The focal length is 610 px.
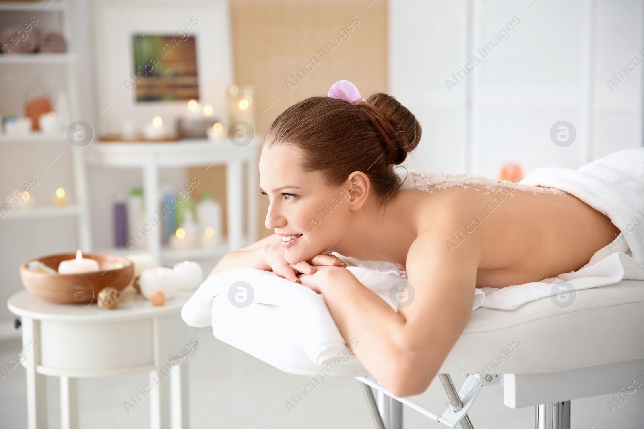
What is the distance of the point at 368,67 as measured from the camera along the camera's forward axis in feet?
11.7

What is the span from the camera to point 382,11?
11.6 feet

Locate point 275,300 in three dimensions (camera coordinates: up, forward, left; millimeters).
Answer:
(-132, 940, 71)

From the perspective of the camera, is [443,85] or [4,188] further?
[443,85]

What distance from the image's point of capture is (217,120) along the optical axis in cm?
296

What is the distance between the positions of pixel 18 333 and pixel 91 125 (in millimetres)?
996

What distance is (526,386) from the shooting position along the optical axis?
89 centimetres

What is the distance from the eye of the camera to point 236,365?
2.45m

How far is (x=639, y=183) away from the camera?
1.31 meters

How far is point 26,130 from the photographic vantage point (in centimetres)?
256

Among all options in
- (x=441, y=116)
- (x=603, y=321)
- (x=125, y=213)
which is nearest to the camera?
(x=603, y=321)

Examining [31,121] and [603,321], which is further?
[31,121]

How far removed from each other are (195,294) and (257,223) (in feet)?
7.93

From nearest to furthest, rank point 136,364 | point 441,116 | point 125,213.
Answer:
point 136,364
point 125,213
point 441,116

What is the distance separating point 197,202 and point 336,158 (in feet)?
7.50

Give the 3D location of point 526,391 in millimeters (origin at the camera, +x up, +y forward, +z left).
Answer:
(-260, 895, -299)

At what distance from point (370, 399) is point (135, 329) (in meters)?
0.54

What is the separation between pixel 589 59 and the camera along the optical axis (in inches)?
104

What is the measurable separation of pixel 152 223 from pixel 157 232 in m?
0.07

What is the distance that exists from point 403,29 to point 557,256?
2.61 metres

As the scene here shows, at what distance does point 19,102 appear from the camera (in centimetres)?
271

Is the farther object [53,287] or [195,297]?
[53,287]

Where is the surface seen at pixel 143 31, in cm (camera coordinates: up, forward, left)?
(87, 291, 85)
